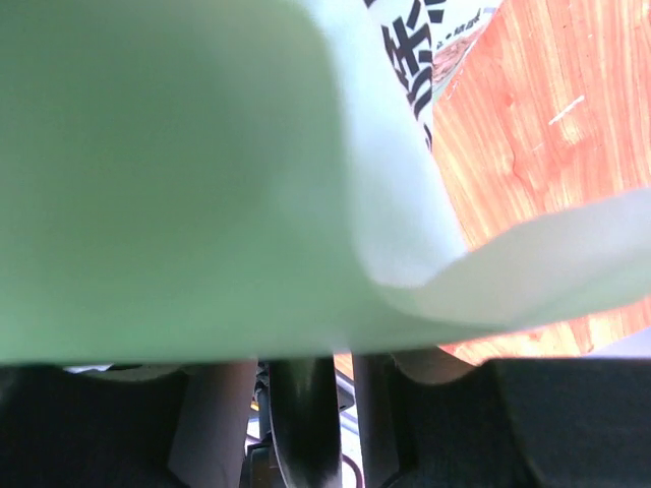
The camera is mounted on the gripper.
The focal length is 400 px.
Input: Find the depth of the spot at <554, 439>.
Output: 30 mm
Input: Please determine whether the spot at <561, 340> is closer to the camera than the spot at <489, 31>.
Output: nope
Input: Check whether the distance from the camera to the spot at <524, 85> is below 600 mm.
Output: yep
